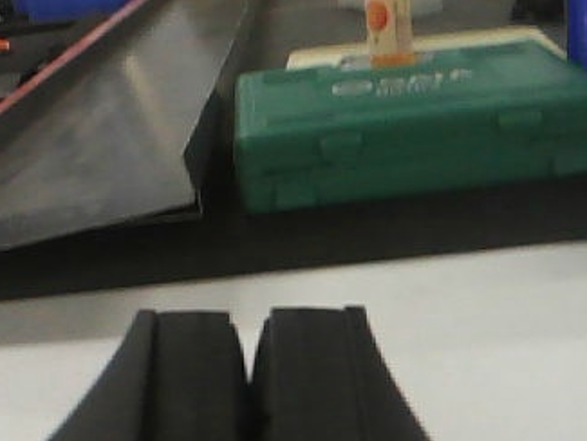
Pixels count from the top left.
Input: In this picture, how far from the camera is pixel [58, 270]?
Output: It's about 797 mm away.
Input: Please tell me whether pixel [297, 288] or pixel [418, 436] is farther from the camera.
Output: Pixel [297, 288] is further away.
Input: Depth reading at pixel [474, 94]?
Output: About 815 mm from the camera.
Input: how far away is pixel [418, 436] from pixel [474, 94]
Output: Somewhere around 744 mm.
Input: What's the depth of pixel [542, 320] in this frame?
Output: Pixel [542, 320] sits about 655 mm away.
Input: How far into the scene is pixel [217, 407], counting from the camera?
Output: It's roughly 99 mm from the lens.
